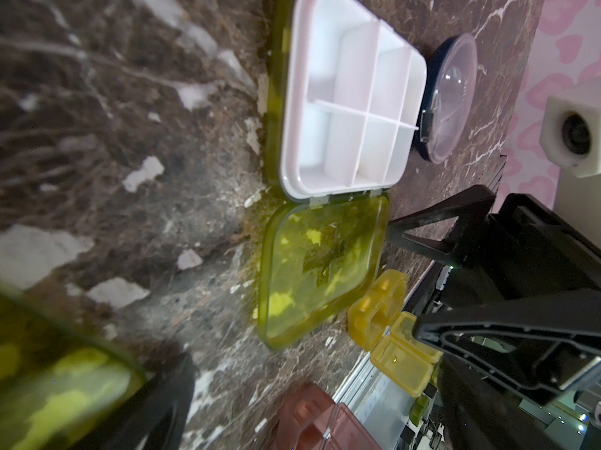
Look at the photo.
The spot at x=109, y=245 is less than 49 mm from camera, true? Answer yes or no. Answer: no
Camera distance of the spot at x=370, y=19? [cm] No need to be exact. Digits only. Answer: 9
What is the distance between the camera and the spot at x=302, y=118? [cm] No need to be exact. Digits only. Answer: 8
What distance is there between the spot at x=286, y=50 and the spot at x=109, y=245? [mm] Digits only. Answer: 74
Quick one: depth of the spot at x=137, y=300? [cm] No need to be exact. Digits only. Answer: 8
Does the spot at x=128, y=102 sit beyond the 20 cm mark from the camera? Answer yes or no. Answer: no
